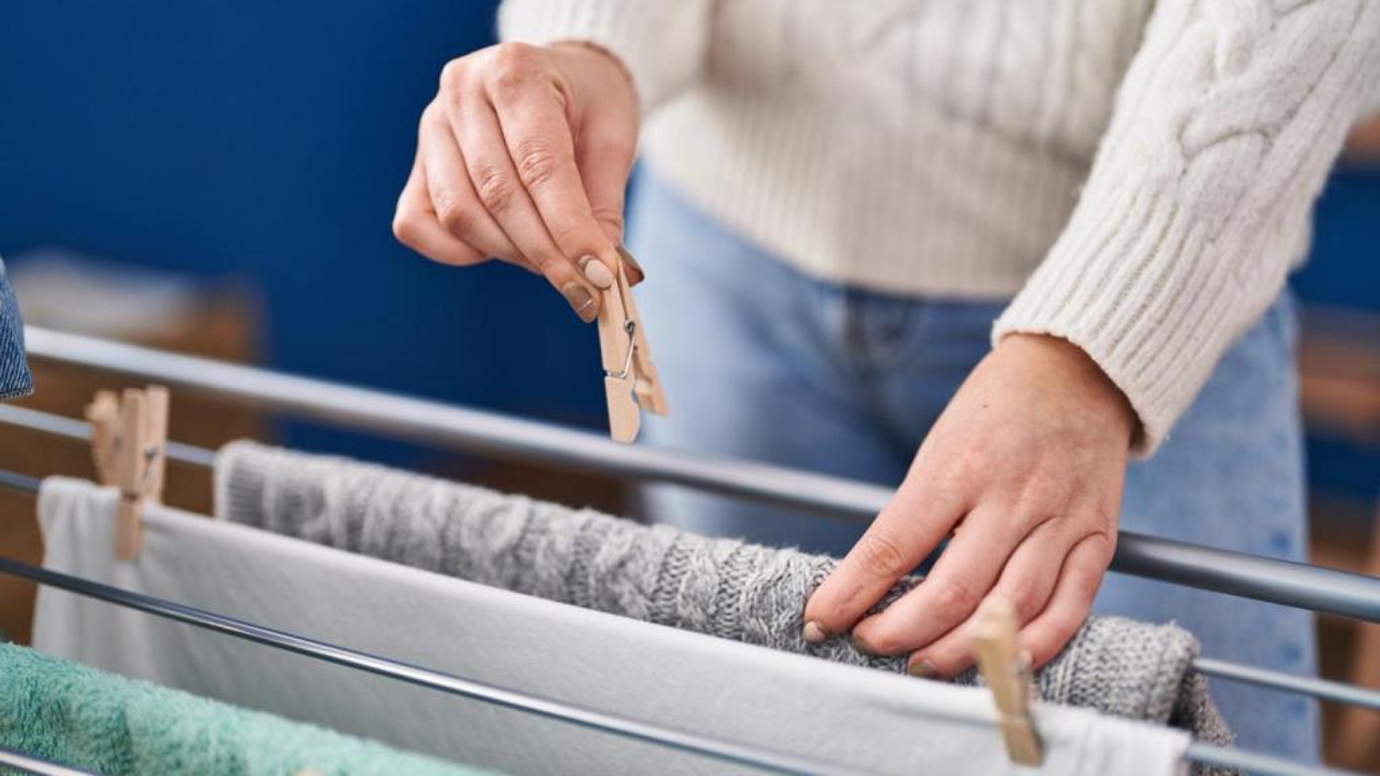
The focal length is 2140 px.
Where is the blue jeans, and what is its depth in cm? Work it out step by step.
Pixel: (900, 383)
Edge pixels: (640, 306), (1298, 559)
Size in pixels = sqrt((1298 - 640)**2 + (559 - 306)**2) = 705 px
True size ~ 39.4 cm
Depth = focal length * true size / size in pixels = 2140 * 39.4 / 705 = 119.6 cm
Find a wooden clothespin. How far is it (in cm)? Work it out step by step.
Pixel: (627, 359)
Edge pixels: (619, 248), (635, 438)
Size in pixels = sqrt((635 - 619)**2 + (438 - 248)**2) = 191 px
True size ~ 7.1 cm
Depth = focal length * true size / size in pixels = 2140 * 7.1 / 191 = 79.5 cm
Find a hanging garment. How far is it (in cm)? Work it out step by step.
Pixel: (656, 573)
Edge pixels: (216, 477), (1209, 698)
Size in pixels = sqrt((1209 - 216)**2 + (698 - 477)**2) = 1017 px
True size ~ 40.4 cm
Depth = focal length * true size / size in pixels = 2140 * 40.4 / 1017 = 85.0 cm
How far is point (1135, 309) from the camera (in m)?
0.86
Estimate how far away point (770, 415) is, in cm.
125.4
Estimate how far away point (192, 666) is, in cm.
91.7
